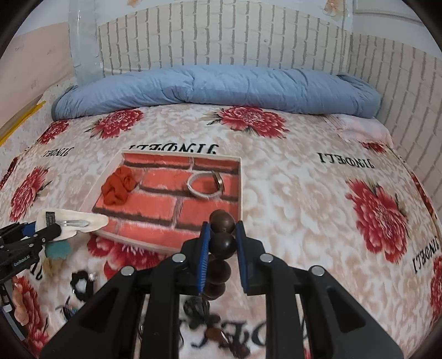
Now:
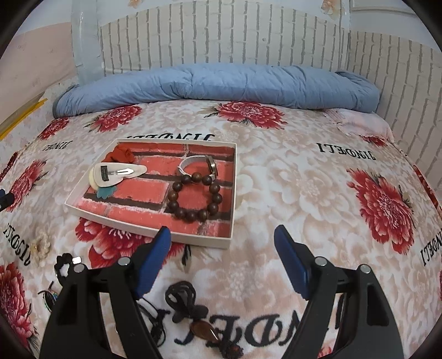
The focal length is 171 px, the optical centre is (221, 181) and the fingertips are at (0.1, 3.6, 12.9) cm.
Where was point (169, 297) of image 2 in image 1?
[186, 308]
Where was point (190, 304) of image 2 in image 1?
[205, 311]
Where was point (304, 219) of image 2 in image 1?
[303, 233]
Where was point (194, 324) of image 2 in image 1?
[207, 329]
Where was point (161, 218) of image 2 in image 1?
[172, 235]
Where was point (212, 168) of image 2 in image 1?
[219, 184]
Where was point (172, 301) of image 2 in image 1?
[188, 311]
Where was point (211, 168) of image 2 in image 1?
[218, 185]
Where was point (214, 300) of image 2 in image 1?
[225, 308]
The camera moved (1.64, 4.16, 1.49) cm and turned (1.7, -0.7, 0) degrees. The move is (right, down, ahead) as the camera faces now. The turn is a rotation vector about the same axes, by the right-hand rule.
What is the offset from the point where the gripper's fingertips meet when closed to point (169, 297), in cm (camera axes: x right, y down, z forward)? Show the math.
Match in image 1: (186, 308)
Lens distortion: too large to triangulate
Depth by eye ~ 16.1 cm
Right of the camera ~ -6.2 cm
Down from the camera ~ 13.8 cm
From the fingertips = (right, down, depth) - fingertips = (-6.2, 13.8, 16.1) - (0.1, 3.6, 12.9) = (-6.3, 10.2, 3.2) cm
If I closed now, would that point be between the fingertips? no
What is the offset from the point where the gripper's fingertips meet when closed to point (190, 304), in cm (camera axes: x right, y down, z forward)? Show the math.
Match in image 1: (205, 311)
Lens distortion: too large to triangulate
Depth by eye ~ 15.6 cm
Right of the camera ~ -3.6 cm
Down from the camera ~ 14.1 cm
From the fingertips = (right, down, depth) - fingertips = (-3.6, 14.1, 15.6) - (0.1, 3.6, 12.9) = (-3.7, 10.5, 2.7) cm
If I closed now, would that point be between the fingertips? no
